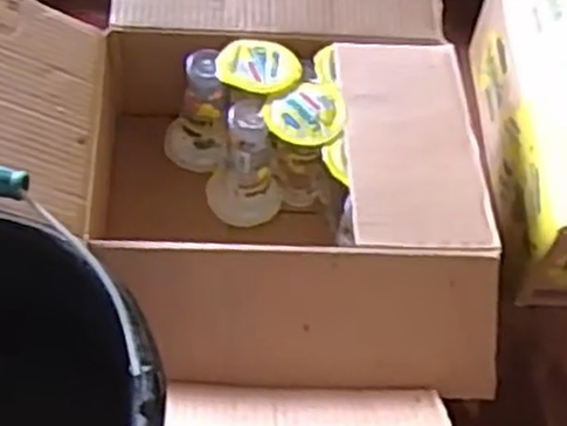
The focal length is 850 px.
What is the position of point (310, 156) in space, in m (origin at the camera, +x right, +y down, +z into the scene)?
(0.025, -0.053, 0.801)

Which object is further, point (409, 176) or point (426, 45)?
point (426, 45)

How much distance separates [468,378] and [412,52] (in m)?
0.311

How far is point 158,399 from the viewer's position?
51.6 cm

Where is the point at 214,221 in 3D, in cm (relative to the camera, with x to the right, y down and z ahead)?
(-6.9, 0.8, 85.1)

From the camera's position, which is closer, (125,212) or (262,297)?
(262,297)

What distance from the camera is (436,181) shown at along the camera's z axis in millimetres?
739

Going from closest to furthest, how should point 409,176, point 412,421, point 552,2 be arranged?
1. point 412,421
2. point 409,176
3. point 552,2

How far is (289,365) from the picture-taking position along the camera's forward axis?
0.695m

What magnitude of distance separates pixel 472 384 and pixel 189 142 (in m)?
0.365

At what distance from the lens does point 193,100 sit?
823 mm

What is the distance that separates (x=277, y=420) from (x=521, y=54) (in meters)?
0.427

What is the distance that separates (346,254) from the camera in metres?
0.699

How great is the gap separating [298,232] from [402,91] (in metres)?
0.176

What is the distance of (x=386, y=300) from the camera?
2.290ft

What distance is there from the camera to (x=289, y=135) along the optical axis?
2.489 ft

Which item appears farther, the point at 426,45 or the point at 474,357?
the point at 426,45

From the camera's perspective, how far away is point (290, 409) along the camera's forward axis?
2.219 ft

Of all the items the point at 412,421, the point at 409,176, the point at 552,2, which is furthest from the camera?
the point at 552,2

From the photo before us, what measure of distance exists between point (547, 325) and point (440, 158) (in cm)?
20.8

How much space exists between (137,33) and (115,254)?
10.15 inches

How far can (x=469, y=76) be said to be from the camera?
988 mm

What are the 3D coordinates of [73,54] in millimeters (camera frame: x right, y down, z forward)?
(-187, -140, 743)
